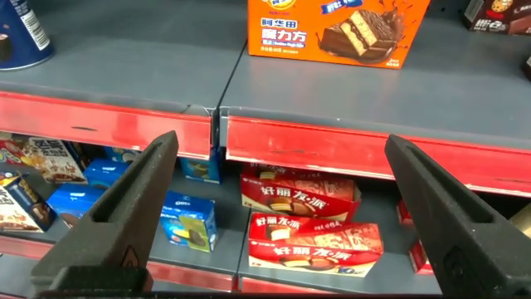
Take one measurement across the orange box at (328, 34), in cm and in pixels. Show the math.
Real size ≈ 15.3 cm
Edge pixels: (249, 34), (415, 34)
Size in the image = 415 - 249 = 166 px
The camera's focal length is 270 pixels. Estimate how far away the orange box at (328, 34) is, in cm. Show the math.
Depth = focal length * real size / size in the image = 270 * 15.3 / 166 = 24.9 cm
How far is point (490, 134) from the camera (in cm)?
19.9
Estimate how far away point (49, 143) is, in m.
0.533
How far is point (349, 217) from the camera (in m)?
0.520
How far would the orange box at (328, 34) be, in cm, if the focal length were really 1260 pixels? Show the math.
Depth = focal length * real size / size in the image = 1260 * 15.3 / 166 = 116.1 cm
